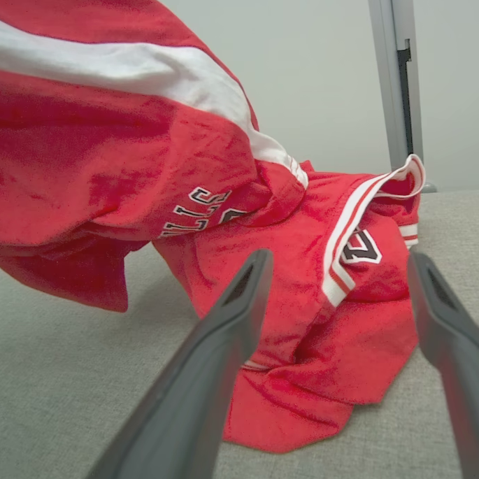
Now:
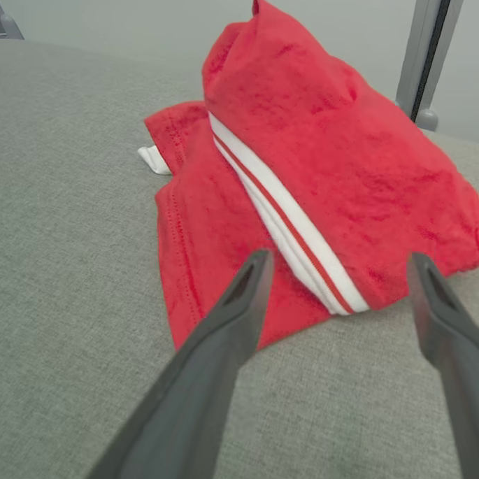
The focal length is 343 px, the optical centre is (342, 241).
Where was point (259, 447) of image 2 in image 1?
[322, 468]
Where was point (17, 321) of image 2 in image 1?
[111, 413]
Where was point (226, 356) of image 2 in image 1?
on the gripper
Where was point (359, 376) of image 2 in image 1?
[399, 389]
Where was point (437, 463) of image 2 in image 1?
out of view
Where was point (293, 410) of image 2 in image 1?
[345, 430]
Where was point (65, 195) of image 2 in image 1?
[139, 314]
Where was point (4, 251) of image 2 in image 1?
[97, 365]
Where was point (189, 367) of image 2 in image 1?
on the gripper
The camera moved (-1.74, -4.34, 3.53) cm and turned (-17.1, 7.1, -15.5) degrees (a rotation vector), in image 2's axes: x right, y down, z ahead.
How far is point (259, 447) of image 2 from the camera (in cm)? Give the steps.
Same point in image 1: (322, 468)
Lens distortion: too large to triangulate
Depth by eye ≈ 15.3 cm
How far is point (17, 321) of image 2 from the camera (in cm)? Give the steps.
Same point in image 1: (111, 413)
Lens distortion: too large to triangulate
Depth by eye ≈ 17.7 cm
